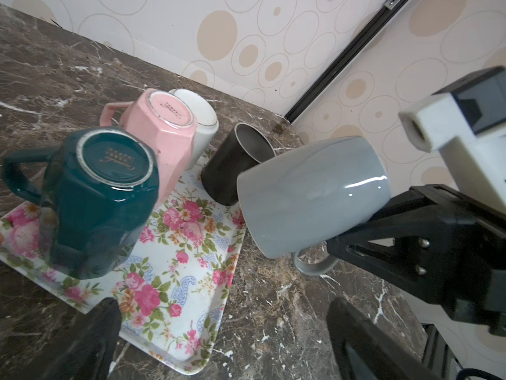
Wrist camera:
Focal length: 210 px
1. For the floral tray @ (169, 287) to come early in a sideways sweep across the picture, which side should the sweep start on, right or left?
left
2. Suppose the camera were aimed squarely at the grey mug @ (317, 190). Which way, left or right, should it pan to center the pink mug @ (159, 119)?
left
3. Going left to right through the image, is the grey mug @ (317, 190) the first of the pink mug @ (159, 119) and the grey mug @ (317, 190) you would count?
no
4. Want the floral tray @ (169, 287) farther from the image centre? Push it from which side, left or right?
right
